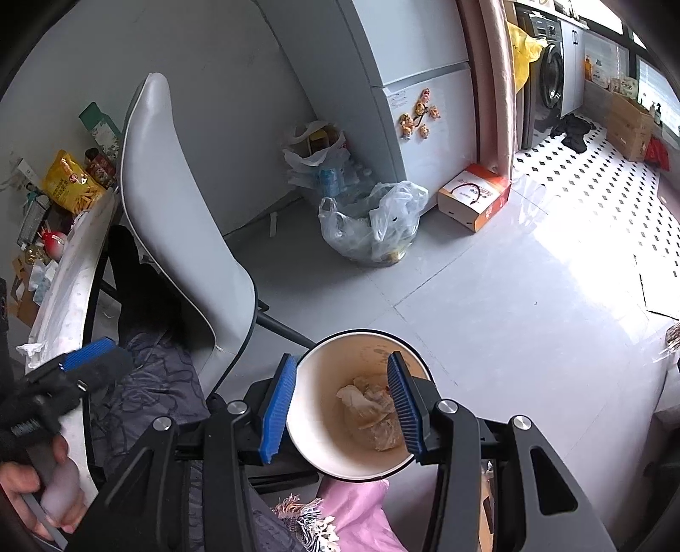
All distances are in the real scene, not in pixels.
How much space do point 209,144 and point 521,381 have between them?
1416mm

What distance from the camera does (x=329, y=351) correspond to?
0.44 metres

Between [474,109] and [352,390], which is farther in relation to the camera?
[474,109]

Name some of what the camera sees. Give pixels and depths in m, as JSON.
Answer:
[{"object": "orange-and-white cardboard box", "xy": [474, 196], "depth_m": 0.840}]

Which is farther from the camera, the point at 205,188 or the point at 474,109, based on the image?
the point at 205,188

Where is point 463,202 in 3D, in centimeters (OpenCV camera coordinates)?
(45.0, -32.4, 84.4)

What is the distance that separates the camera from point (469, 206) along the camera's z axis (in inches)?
32.49

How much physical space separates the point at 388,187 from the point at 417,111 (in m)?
0.27

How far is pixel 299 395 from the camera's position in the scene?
42.3 cm

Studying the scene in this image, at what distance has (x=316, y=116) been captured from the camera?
978 millimetres

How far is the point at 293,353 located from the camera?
0.89 metres

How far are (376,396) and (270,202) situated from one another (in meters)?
1.07

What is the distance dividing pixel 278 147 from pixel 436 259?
0.84 metres

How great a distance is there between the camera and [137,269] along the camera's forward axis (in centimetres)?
56.9

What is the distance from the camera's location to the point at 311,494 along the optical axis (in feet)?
2.01

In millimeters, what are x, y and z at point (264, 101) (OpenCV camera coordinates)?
(-314, -792, 843)

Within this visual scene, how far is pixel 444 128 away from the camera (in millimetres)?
732

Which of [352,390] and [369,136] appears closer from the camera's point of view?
[352,390]
